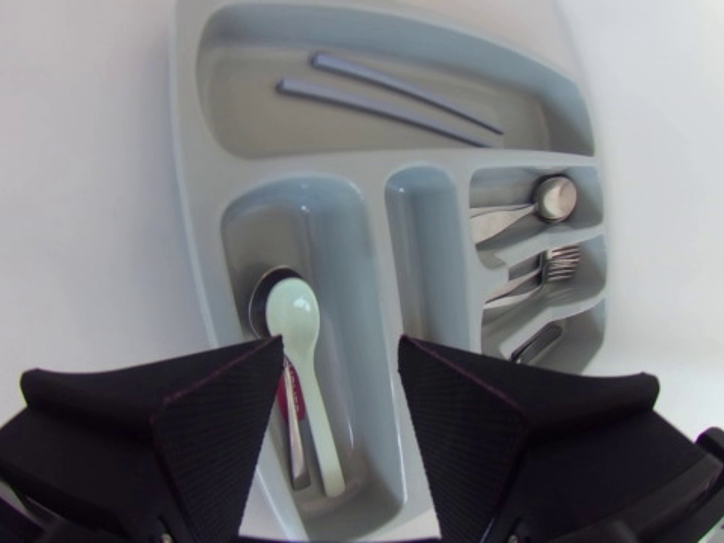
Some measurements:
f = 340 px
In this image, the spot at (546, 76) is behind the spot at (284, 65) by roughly 3.3 inches.
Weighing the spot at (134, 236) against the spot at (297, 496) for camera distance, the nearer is the spot at (134, 236).
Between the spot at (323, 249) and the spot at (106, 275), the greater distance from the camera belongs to the spot at (323, 249).
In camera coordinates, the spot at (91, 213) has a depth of 4.2 inches.
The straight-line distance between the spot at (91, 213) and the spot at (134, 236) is 0.9 inches.
